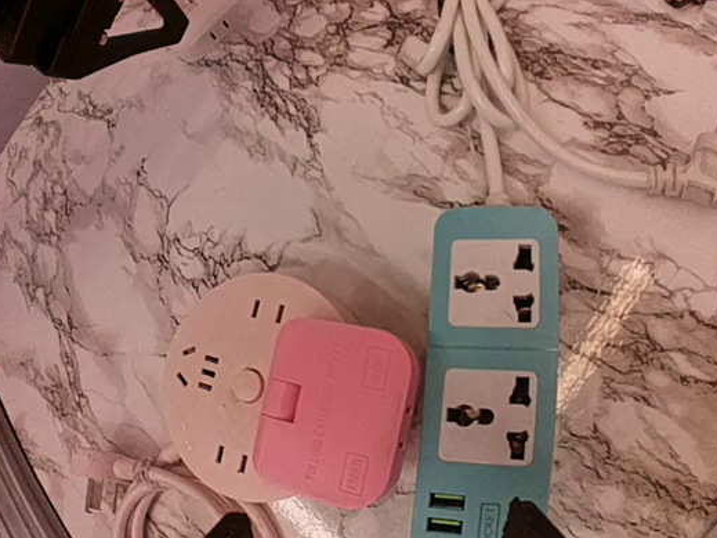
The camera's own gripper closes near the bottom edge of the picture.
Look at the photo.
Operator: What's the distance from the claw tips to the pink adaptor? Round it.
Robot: Approximately 7 cm
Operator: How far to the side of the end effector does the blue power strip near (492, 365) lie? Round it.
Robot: 4 cm right
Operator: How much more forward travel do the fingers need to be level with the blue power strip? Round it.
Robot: Approximately 8 cm
